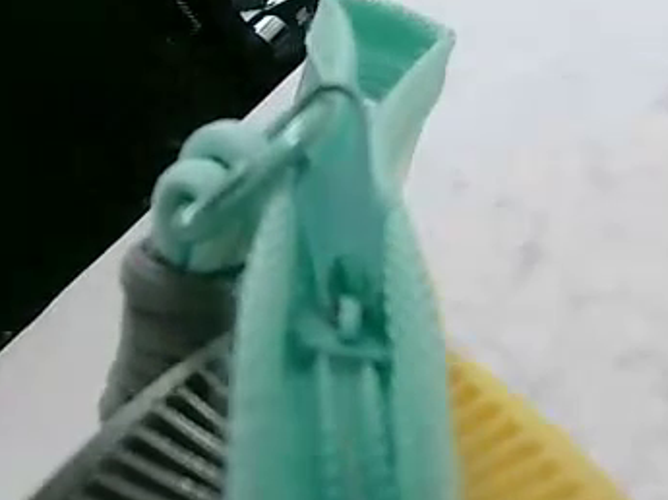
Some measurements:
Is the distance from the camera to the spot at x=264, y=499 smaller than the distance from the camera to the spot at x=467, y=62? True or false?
True.
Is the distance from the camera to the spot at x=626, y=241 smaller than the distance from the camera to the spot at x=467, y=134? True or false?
True.
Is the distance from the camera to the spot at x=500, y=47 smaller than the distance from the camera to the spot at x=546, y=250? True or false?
False.
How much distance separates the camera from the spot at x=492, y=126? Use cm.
Approx. 32.9 cm.
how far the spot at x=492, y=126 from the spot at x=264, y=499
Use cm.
Approx. 25.5 cm.
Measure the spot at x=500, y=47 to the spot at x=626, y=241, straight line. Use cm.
Approx. 12.9 cm.
